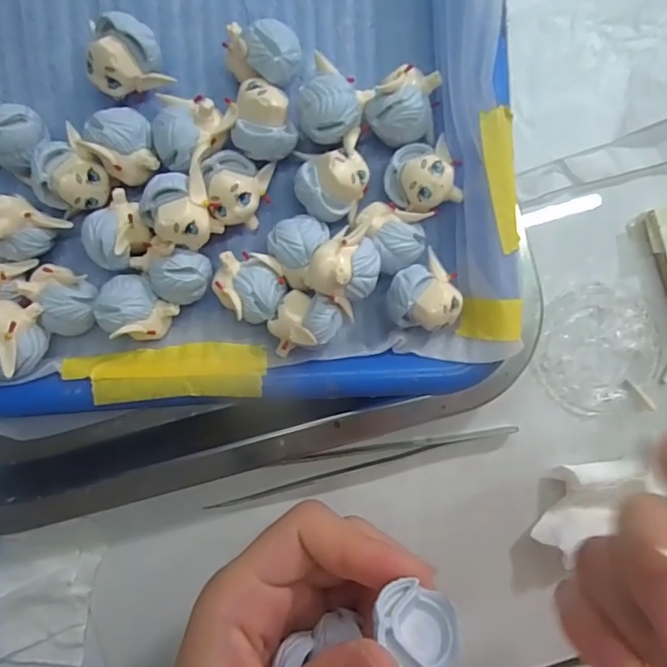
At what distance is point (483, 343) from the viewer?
194 mm

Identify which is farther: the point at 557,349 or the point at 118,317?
the point at 557,349

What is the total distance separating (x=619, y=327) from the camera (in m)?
0.226

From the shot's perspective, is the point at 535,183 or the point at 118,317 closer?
the point at 118,317

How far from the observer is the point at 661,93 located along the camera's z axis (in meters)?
0.218

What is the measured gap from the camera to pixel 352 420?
0.204 m

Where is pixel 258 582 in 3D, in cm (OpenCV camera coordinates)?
(-2.3, 7.6, 15.9)

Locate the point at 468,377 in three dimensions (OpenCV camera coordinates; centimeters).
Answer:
(5.1, 1.7, 19.6)

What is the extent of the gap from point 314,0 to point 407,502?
21.1 centimetres

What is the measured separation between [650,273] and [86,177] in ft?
0.781

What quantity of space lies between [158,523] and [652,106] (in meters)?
0.276

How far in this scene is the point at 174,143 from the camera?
0.188 metres

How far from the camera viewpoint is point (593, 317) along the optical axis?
0.226m

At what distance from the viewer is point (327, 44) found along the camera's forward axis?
20.4cm

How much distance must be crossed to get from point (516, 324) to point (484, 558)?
11.0 centimetres

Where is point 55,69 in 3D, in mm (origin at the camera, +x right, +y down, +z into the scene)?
(-113, -107, 207)

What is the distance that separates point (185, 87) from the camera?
0.202 metres

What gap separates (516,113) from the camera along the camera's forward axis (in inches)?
8.79

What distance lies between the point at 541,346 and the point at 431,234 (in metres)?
0.071

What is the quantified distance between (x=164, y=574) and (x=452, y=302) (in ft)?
0.544

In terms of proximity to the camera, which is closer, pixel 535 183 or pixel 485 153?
pixel 485 153
